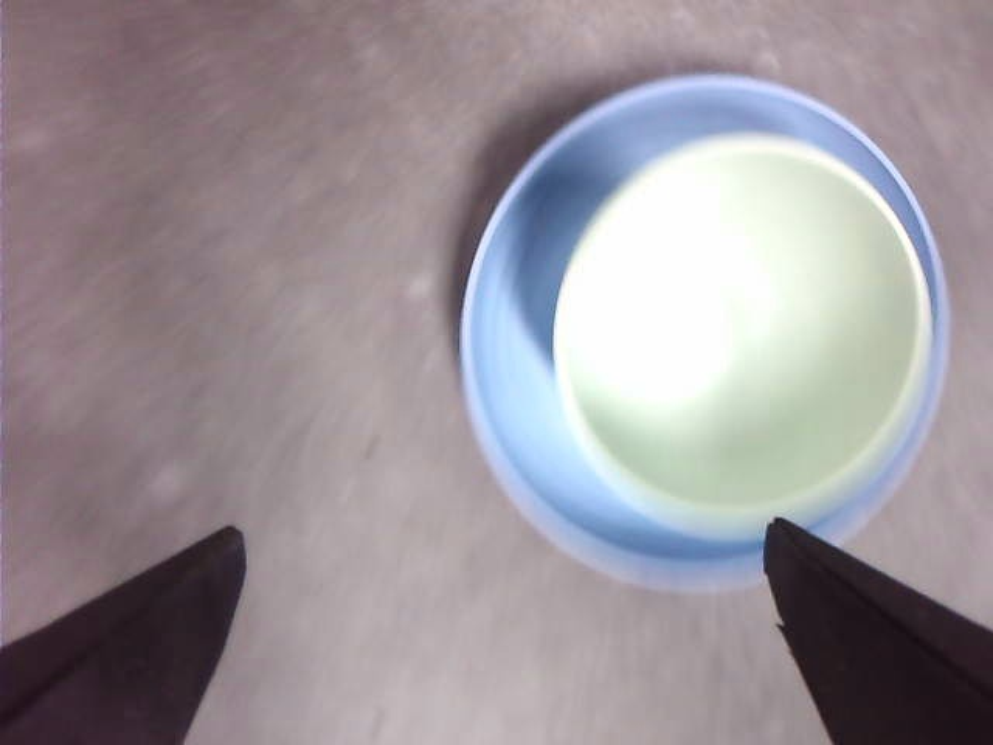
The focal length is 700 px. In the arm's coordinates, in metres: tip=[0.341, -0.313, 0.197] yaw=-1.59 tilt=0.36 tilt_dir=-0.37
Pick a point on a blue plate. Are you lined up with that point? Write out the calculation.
Blue plate: pixel (532, 450)
Spot straight below the gripper: (459, 437)
Gap right in the picture: about 0.030 m
Gap up in the picture: about -0.004 m
Picture right, in the arm's axes = (cos(yaw), sin(yaw)) = (cos(-1.59), sin(-1.59)) = (-0.019, -1.000)
Picture up, in the arm's axes = (-sin(yaw), cos(yaw)) = (1.000, -0.019)
Move = gap right * picture right + gap up * picture up = 0.030 * (-0.019, -1.000) + (-0.004) * (1.000, -0.019) = (-0.005, -0.030) m
Goal = tip + move = (0.341, -0.313) + (-0.005, -0.030) = (0.336, -0.343) m
Distance to move = sqrt((-0.005)^2 + (-0.030)^2) = 0.030 m
Lined up (within 0.02 m)? 0.030 >= 0.02, so no
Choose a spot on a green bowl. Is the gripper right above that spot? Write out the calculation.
Green bowl: pixel (742, 311)
Spot straight below the gripper: (459, 437)
Gap right in the picture: about 0.120 m
Gap up in the picture: about 0.052 m
Picture right, in the arm's axes = (cos(yaw), sin(yaw)) = (cos(-1.59), sin(-1.59)) = (-0.019, -1.000)
Picture up, in the arm's axes = (-sin(yaw), cos(yaw)) = (1.000, -0.019)
Move = gap right * picture right + gap up * picture up = 0.120 * (-0.019, -1.000) + 0.052 * (1.000, -0.019) = (0.050, -0.121) m
Goal = tip + move = (0.341, -0.313) + (0.050, -0.121) = (0.391, -0.434) m
Distance to move = sqrt(0.050^2 + (-0.121)^2) = 0.131 m
Lined up (within 0.02 m)? 0.131 >= 0.02, so no
